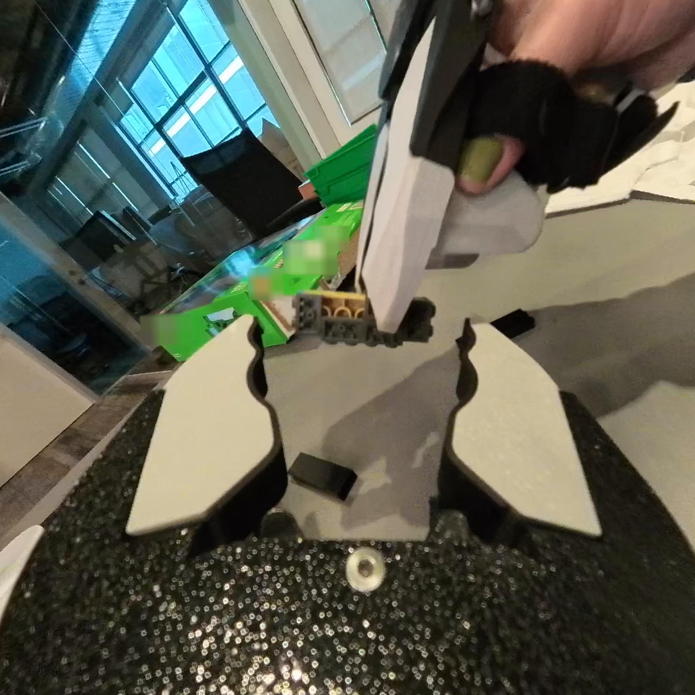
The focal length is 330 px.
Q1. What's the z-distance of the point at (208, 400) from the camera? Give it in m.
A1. 0.086

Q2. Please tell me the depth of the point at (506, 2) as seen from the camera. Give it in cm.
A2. 10.3

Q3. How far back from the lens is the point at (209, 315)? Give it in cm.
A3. 40.6

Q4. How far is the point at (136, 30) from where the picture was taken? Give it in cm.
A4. 363.1

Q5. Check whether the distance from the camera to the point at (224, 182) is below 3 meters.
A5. yes

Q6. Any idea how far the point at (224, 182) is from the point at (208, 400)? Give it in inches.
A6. 52.3

